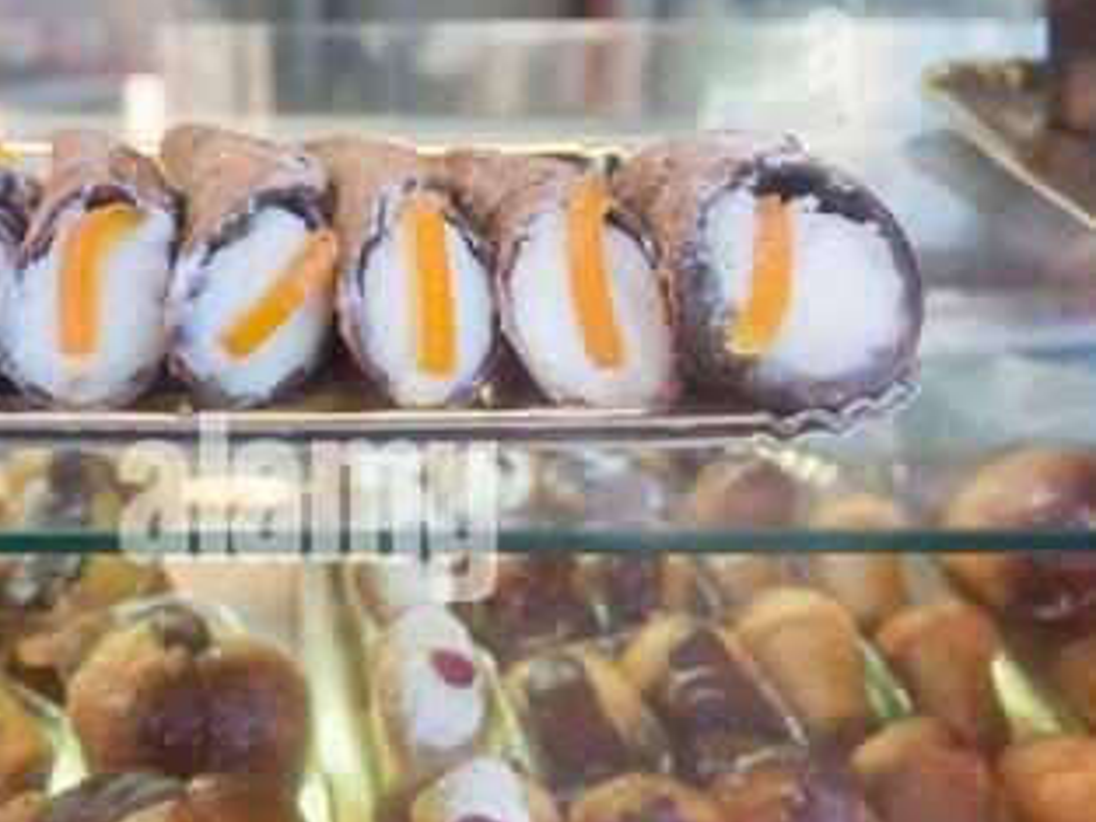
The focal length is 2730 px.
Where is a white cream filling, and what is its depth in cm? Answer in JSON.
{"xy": [400, 320], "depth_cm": 60.6}
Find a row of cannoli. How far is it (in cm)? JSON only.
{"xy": [285, 274], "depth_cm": 61.3}
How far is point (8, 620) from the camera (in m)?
0.798
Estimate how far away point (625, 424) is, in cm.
59.7
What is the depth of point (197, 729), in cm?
74.7
